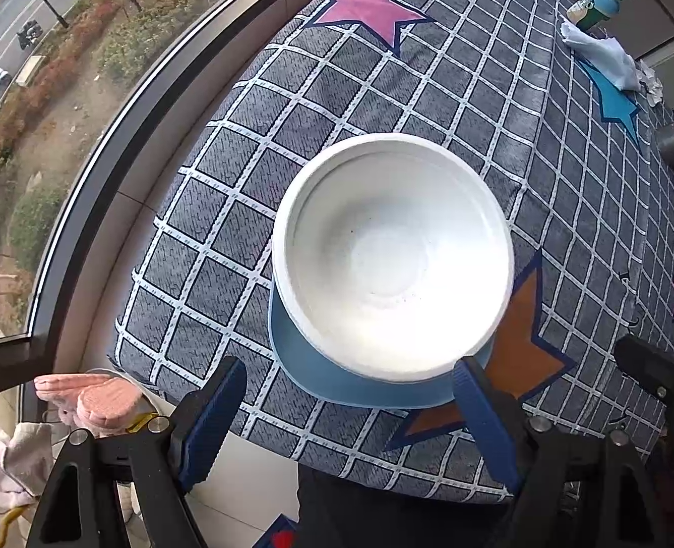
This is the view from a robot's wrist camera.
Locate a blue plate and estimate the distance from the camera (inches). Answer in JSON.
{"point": [351, 384], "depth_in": 6.4}
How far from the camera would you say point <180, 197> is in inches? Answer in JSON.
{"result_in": 7.6}
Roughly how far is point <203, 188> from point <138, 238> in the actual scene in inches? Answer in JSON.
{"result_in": 26.5}
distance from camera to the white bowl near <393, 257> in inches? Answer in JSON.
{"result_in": 7.4}
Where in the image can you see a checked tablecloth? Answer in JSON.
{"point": [406, 86]}
